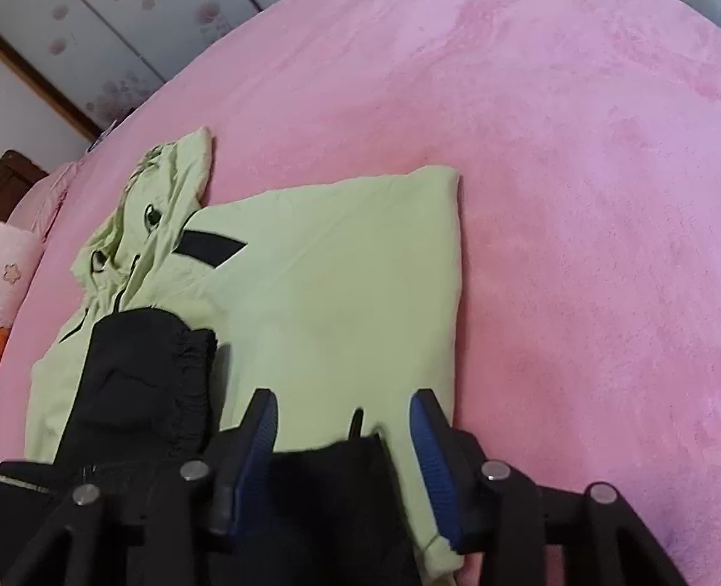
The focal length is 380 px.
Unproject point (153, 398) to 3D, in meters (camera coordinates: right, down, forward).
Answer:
(-0.145, 0.074, 0.230)

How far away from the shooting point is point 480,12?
0.303 meters

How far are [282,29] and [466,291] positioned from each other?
2.613 ft

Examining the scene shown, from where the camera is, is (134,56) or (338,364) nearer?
(338,364)

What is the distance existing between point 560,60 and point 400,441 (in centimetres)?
28.0

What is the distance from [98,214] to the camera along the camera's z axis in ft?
2.123

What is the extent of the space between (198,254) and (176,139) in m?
0.428

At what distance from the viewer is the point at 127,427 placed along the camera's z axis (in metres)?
0.231

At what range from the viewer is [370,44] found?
37.9 cm

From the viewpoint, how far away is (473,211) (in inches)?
7.46

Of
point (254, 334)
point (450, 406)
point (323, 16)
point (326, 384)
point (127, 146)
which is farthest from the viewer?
point (127, 146)

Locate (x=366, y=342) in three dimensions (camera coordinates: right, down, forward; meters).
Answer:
(0.003, 0.022, 0.168)

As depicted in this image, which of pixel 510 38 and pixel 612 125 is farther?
pixel 510 38

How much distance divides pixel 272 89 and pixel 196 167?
182 millimetres

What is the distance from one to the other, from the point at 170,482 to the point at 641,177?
0.737ft

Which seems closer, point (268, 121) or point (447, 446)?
point (447, 446)

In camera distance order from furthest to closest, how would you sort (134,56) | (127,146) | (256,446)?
(134,56)
(127,146)
(256,446)

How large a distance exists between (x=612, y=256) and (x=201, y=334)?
0.235m

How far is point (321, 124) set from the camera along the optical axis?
31.9 centimetres

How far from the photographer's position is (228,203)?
301 mm

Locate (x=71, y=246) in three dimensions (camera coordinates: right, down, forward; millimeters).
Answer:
(-661, -111, 676)

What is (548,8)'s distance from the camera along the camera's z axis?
0.255 meters

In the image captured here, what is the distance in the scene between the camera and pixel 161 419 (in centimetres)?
21.8
